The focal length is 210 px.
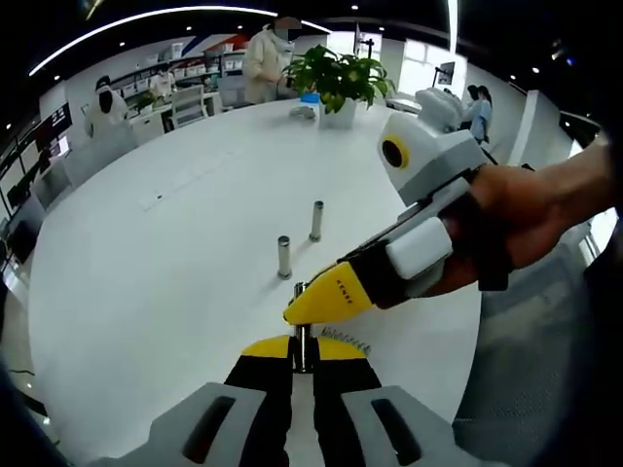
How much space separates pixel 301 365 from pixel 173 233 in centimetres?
28.0

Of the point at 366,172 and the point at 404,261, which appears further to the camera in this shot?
the point at 366,172

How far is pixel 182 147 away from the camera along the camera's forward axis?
0.545 m

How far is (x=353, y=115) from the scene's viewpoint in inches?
26.06

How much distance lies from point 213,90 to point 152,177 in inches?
118.49

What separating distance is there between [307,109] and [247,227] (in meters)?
0.727

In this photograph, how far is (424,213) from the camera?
0.097 m

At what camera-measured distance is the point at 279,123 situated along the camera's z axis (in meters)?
0.703

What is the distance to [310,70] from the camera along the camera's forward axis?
534 mm

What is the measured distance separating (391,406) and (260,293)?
0.192 metres

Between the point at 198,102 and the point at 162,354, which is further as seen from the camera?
the point at 198,102

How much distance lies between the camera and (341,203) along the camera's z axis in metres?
0.343

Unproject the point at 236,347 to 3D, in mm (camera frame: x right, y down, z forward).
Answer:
(-69, 104, 176)

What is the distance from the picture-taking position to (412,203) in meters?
0.154

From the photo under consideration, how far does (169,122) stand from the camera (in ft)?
6.549

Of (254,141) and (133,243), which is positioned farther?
(254,141)

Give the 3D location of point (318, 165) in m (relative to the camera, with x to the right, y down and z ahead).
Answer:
(0.028, -0.171, 0.438)

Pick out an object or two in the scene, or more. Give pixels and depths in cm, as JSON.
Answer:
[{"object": "white desk", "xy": [145, 292], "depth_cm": 20.2}, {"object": "short silver metal pin", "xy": [303, 329], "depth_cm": 11.8}]
